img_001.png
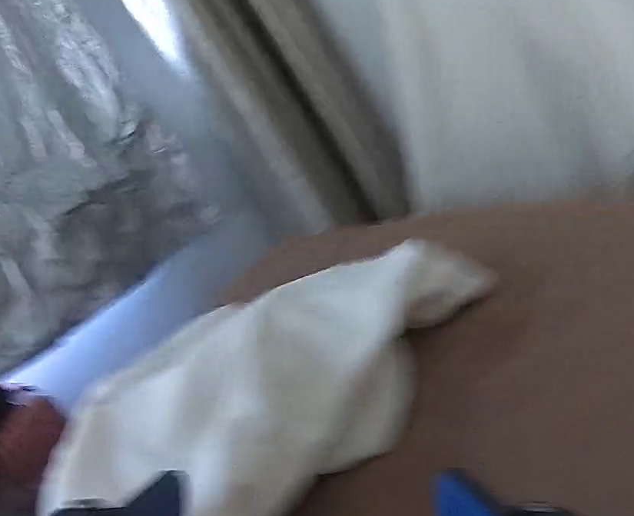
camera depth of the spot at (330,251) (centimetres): 83.8
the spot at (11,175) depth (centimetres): 89.5
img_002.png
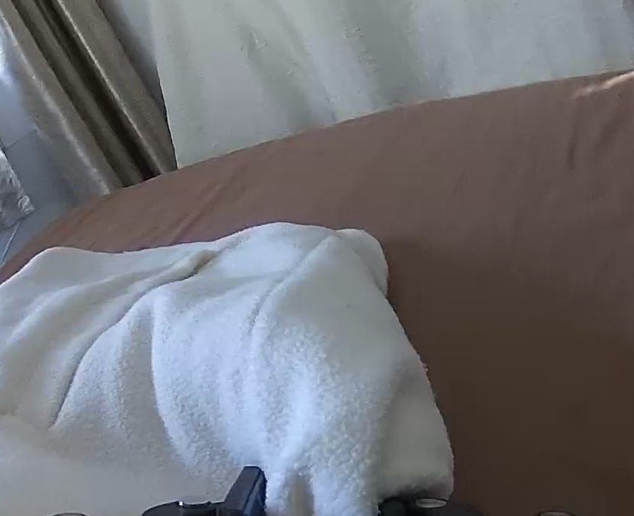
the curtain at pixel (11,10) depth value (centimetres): 113.2
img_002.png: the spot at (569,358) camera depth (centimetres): 23.7
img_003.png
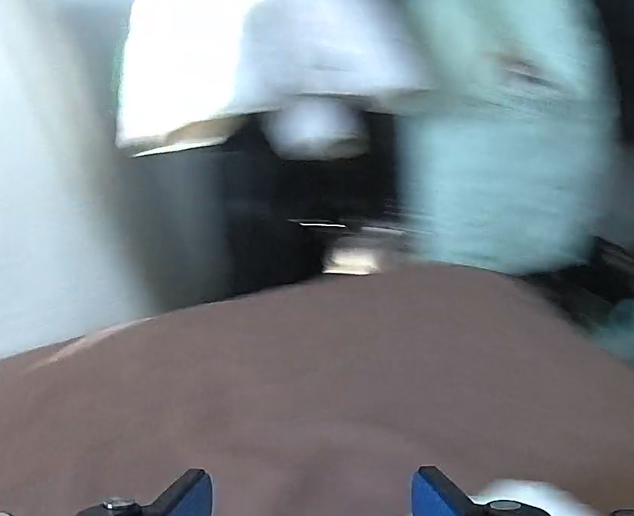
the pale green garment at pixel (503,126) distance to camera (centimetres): 94.2
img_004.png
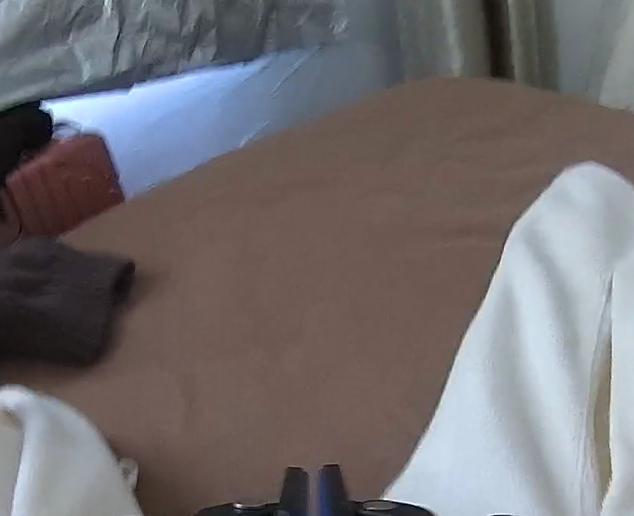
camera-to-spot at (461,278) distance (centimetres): 35.8
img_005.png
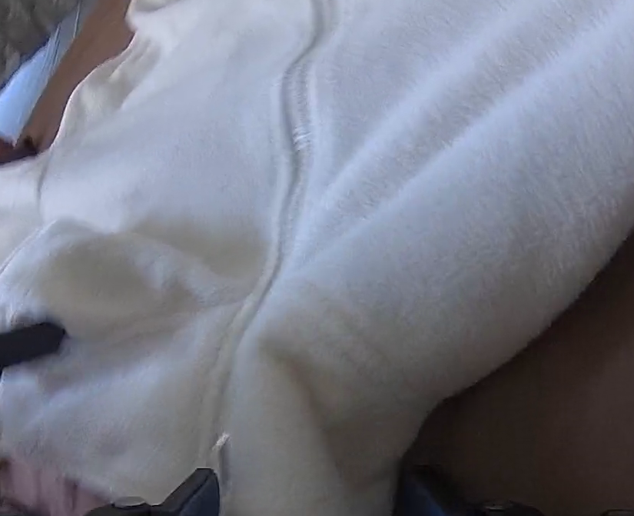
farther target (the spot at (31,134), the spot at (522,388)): spot at (31,134)
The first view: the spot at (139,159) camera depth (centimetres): 106.6
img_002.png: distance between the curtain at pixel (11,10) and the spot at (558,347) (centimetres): 136.3
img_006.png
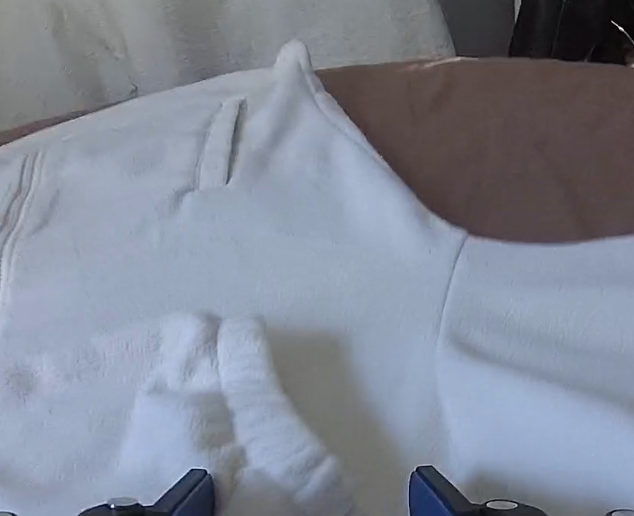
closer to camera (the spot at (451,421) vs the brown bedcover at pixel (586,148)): spot at (451,421)
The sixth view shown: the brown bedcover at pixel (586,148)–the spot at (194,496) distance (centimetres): 36.9
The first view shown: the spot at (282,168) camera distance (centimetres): 116.5
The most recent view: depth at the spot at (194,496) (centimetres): 11.2
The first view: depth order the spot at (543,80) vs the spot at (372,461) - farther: spot at (543,80)
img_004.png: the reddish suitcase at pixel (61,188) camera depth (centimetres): 55.3
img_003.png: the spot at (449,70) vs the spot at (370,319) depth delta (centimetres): 30.2
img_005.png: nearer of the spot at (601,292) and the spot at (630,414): spot at (630,414)
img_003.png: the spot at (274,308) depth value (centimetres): 66.7
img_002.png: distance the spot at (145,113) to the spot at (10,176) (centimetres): 37.6
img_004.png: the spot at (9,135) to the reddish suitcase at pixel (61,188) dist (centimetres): 8.4
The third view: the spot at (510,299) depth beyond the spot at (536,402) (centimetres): 18.8
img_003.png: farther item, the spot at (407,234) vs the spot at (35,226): spot at (407,234)
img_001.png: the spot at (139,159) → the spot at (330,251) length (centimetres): 46.3
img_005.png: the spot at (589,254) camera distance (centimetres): 13.3
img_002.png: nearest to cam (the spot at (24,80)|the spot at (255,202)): spot at (255,202)
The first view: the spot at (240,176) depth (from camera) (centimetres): 122.1
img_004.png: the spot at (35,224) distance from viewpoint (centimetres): 54.9
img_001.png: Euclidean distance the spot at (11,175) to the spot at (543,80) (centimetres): 84.1
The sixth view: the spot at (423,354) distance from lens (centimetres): 20.9
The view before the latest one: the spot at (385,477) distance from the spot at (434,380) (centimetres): 2.8
